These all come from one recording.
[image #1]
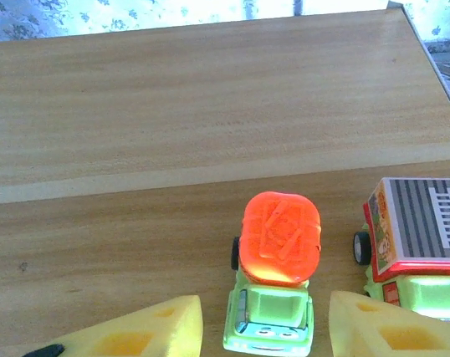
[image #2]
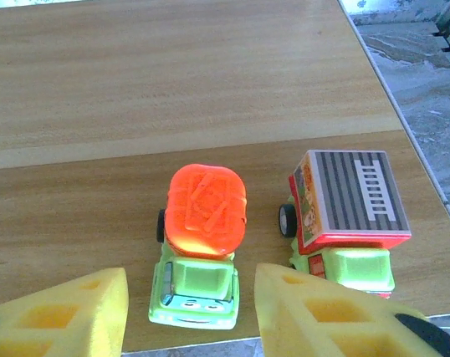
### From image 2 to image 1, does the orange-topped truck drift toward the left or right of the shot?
right

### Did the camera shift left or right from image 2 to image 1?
left

